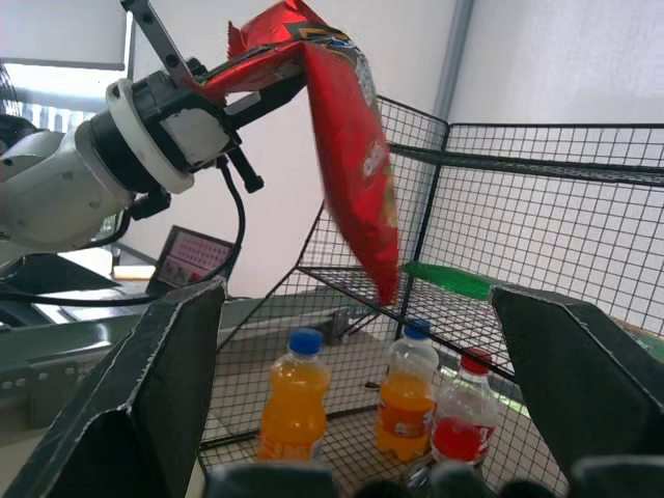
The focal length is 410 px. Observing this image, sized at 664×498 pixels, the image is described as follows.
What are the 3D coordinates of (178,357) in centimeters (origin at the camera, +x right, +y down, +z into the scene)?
(-2.6, 1.9, 7.1)

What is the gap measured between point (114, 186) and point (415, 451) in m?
0.390

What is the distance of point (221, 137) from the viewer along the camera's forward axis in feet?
0.726

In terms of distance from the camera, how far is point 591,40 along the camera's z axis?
69.9cm

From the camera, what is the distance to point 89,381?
0.202 ft

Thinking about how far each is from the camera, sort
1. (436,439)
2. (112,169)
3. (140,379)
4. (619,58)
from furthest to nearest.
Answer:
(619,58) → (436,439) → (112,169) → (140,379)

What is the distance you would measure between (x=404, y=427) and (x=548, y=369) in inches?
15.42

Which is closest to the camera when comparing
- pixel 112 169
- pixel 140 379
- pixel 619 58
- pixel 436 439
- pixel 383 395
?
pixel 140 379

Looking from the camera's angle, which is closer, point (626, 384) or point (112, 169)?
point (626, 384)

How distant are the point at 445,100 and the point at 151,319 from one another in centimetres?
89.5

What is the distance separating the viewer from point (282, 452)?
0.362 metres

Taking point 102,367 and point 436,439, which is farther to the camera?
point 436,439

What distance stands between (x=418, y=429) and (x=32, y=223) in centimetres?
39.0

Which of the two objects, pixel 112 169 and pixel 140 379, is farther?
pixel 112 169

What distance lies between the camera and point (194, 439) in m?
0.076

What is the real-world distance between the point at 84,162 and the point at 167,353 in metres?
0.185

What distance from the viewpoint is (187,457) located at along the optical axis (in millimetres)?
72

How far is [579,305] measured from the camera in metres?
0.076

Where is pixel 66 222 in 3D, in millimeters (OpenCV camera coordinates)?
(-146, -15, 229)

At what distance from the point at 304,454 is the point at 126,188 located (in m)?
0.275

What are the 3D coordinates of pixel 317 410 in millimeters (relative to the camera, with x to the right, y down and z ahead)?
(-9, 145, 370)

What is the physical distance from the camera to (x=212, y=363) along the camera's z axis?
90mm

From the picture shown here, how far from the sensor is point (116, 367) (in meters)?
0.063
